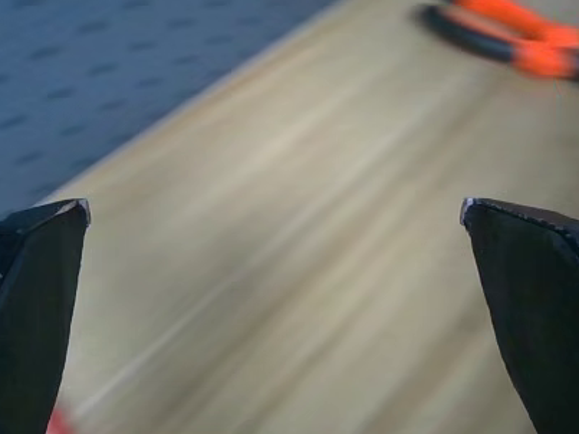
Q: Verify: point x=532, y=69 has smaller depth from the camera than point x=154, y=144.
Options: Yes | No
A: No
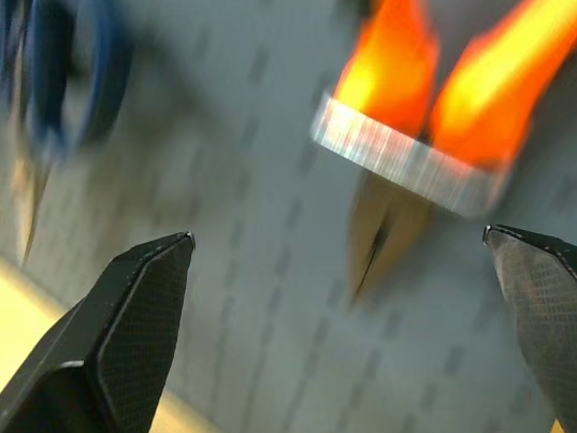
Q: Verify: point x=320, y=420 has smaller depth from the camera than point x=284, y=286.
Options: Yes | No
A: No
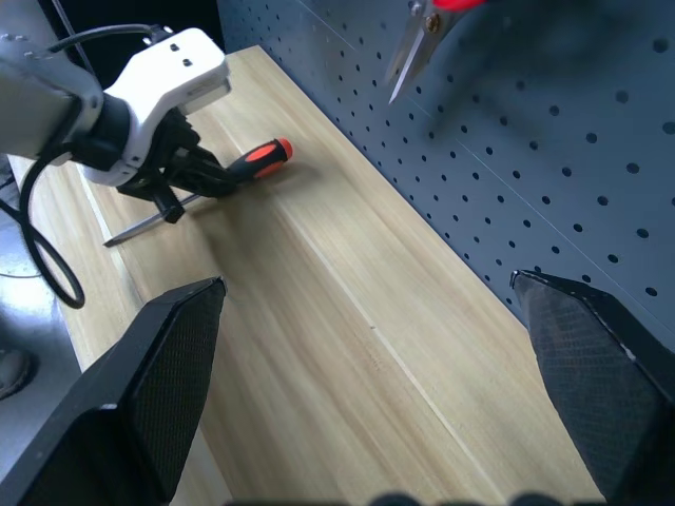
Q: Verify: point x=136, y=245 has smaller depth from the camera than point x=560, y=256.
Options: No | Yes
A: No
